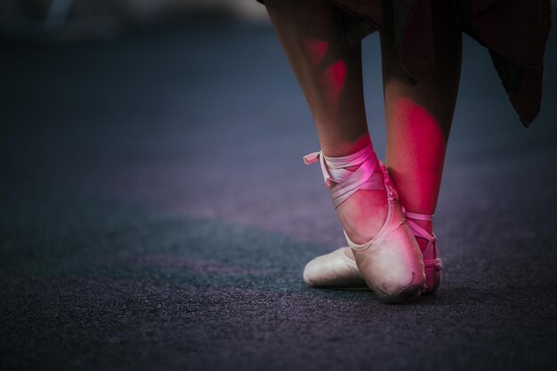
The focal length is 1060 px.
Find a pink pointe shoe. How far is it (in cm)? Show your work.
Pixel: (380, 252)
Opposite edges: (344, 157), (391, 302)
Size in pixels = sqrt((391 - 344)**2 + (302 - 157)**2) = 152 px
Physical size ~ 20.5 cm
Depth = focal length * physical size / size in pixels = 1060 * 20.5 / 152 = 143.0 cm
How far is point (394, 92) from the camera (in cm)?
147.1
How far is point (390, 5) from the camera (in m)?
1.364
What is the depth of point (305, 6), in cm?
139.9
